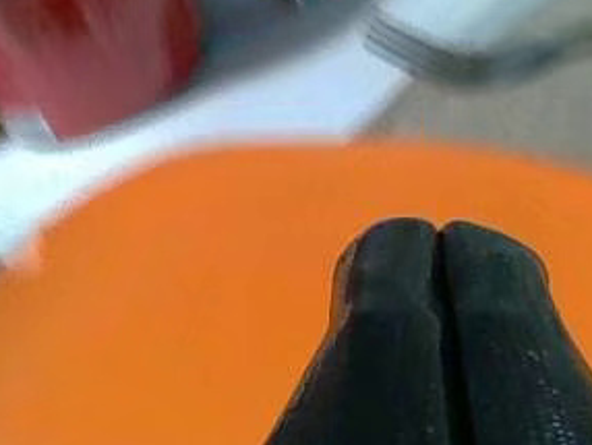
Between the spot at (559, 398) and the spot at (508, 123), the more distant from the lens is the spot at (508, 123).
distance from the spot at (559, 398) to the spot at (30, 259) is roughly 241 millimetres
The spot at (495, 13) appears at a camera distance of 336 millimetres.
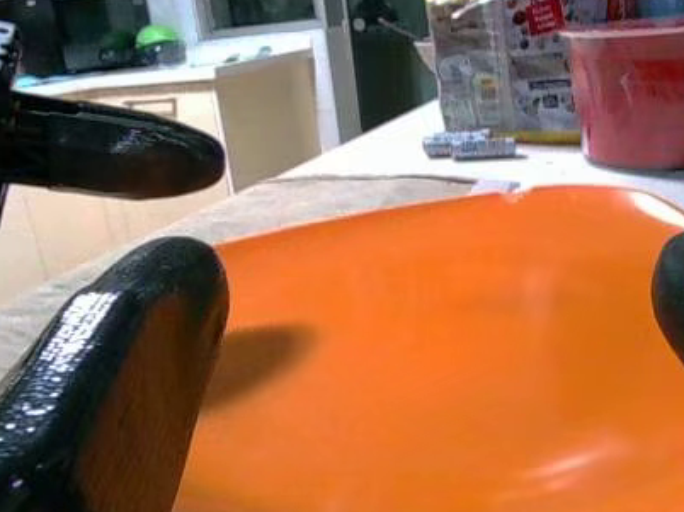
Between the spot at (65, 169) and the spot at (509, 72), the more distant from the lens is the spot at (509, 72).
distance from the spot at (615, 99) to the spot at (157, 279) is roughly 363 millimetres
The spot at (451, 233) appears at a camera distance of 286 millimetres.
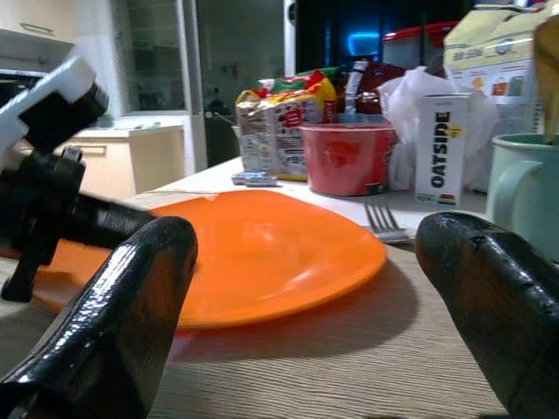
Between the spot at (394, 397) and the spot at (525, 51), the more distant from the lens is the spot at (525, 51).
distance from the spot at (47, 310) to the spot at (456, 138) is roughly 365 millimetres
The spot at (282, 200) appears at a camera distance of 321 millimetres.
